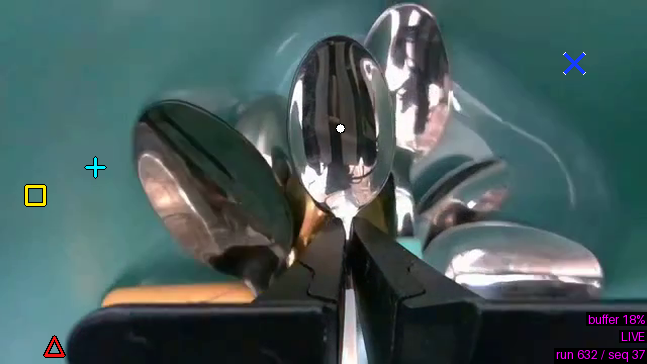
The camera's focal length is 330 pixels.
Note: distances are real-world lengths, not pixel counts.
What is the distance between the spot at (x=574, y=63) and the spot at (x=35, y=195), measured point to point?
230 mm.
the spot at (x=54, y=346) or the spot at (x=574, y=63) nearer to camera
The spot at (x=574, y=63).
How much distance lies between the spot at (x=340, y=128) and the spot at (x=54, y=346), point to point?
183 mm.
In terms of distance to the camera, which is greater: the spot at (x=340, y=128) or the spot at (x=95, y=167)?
The spot at (x=95, y=167).
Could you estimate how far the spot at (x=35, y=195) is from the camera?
150 mm.
